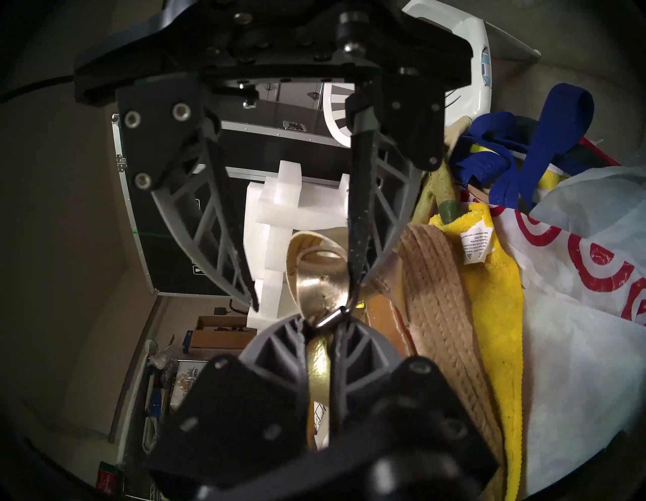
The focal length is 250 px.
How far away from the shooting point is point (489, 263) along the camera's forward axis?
0.168 m

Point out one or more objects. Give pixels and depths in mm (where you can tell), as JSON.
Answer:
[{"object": "yellow towel", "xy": [488, 279], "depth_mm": 169}, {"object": "white red-ringed plastic bag", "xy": [576, 314]}, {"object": "shoe", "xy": [431, 279], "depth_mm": 156}, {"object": "small metal buckle", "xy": [330, 318], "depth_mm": 105}]

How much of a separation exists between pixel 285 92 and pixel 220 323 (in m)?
2.806

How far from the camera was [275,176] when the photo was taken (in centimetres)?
113.4

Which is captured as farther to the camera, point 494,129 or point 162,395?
point 162,395

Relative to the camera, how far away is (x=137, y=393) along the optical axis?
1.708 metres

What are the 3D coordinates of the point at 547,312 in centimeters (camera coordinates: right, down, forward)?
(13.0, 3.7, 12.0)

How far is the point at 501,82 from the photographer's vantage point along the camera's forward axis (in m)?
0.989

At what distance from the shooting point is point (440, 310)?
14.7 centimetres

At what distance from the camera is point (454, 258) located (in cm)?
16.7

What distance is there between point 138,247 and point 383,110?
5.034 ft

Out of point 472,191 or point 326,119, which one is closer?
point 472,191

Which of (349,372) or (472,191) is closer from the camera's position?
(349,372)

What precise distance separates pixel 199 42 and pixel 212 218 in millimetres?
60

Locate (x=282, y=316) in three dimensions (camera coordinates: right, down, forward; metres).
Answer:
(-0.191, 0.332, 1.179)

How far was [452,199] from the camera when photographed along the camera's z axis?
205 millimetres

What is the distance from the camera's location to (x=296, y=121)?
47.03 inches

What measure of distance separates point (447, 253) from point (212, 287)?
1542 millimetres
